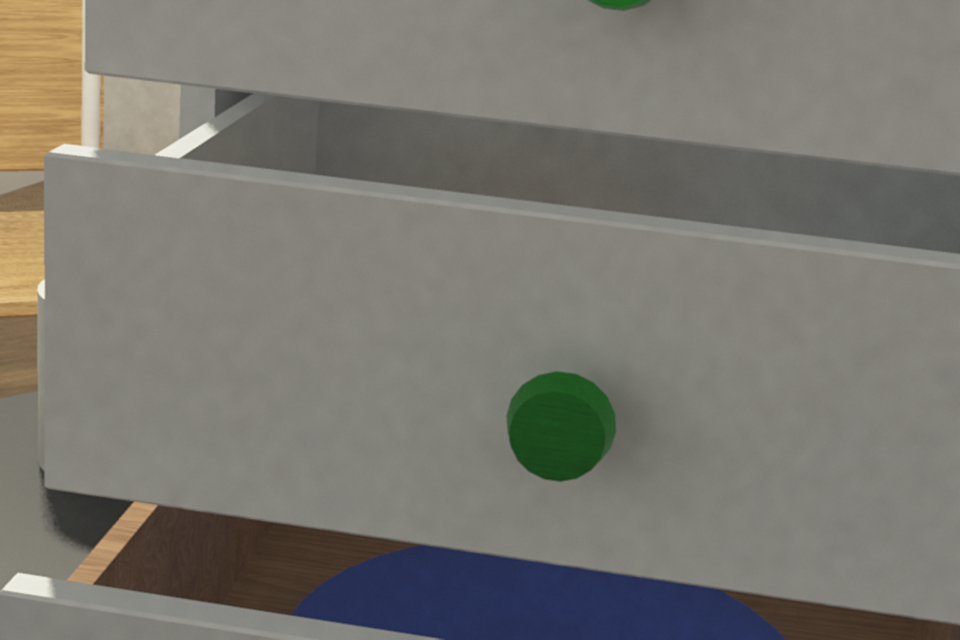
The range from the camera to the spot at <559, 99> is 44 cm.
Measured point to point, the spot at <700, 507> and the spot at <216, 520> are 24 cm apart.
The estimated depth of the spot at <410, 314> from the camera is 43 cm.
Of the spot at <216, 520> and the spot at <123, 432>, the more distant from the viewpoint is the spot at <216, 520>.
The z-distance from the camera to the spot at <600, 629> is 64 cm.
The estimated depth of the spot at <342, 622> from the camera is 61 cm.
